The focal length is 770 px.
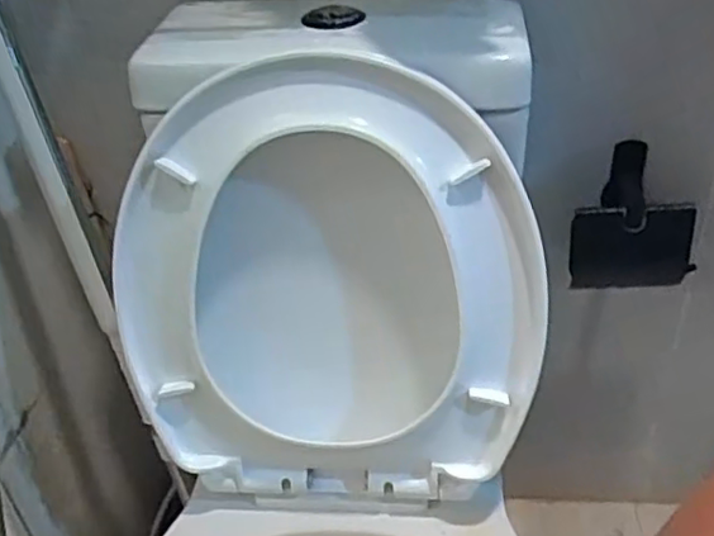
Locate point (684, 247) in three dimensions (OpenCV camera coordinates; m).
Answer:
(0.342, -0.021, 0.790)

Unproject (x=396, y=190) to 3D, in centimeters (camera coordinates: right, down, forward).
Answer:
(3.2, -6.3, 62.0)

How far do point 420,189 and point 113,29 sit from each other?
400 mm

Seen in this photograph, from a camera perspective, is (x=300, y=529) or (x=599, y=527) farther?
(x=599, y=527)

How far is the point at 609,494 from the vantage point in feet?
3.70

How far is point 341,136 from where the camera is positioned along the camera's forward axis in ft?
1.90

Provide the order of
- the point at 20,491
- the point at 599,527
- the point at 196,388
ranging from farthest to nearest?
the point at 599,527 → the point at 20,491 → the point at 196,388

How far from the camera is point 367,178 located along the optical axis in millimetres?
611

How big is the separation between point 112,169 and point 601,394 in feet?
2.17

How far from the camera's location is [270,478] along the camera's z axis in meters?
0.72

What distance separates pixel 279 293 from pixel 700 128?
0.46 metres

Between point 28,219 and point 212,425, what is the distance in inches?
12.04

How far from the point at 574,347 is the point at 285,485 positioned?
1.347 feet

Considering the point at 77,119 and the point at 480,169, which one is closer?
the point at 480,169

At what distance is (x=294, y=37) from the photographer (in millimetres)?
635

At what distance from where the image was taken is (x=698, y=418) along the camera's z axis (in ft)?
3.23

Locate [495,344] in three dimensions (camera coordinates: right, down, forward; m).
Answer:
(0.116, 0.063, 0.635)

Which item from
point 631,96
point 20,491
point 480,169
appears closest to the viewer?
point 480,169

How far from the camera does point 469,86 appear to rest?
0.60 metres

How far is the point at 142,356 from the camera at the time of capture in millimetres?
681

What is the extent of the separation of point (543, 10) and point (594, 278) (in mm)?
328

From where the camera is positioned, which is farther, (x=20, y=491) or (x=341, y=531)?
(x=20, y=491)

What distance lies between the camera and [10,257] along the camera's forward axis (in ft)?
2.63
